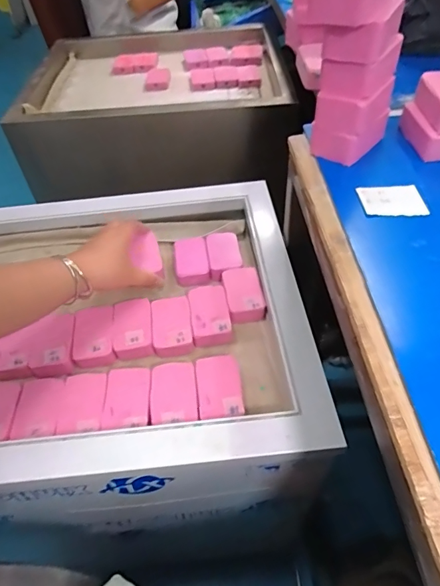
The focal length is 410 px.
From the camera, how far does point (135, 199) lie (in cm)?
61.8

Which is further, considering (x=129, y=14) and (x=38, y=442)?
(x=129, y=14)

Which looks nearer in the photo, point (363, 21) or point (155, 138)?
point (363, 21)

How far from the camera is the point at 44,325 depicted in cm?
49.3

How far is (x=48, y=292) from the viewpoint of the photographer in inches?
16.13

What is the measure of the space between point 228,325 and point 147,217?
9.18 inches

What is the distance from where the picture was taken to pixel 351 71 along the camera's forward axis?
0.334 metres

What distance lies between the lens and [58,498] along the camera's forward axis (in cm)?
41.0

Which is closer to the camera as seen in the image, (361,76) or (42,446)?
(361,76)

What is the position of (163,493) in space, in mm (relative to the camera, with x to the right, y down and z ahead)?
(-59, 207, 432)

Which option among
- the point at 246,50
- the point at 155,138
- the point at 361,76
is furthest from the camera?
the point at 246,50

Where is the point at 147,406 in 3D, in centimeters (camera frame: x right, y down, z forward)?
(-7.4, 11.5, 42.1)

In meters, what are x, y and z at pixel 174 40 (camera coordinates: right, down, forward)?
(-0.104, -0.578, 0.916)

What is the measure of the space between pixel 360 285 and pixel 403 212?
92 millimetres

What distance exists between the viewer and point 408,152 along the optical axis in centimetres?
39.5

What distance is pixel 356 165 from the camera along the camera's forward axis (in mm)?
385

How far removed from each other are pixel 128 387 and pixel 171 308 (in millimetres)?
111

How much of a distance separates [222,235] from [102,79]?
1.806 ft

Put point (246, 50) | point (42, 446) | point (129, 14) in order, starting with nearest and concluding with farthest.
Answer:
point (42, 446) < point (246, 50) < point (129, 14)

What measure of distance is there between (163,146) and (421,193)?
1.626 ft

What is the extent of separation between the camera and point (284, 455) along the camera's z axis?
37.5cm

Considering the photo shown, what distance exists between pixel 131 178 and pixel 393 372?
0.643m

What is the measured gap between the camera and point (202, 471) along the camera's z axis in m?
0.390
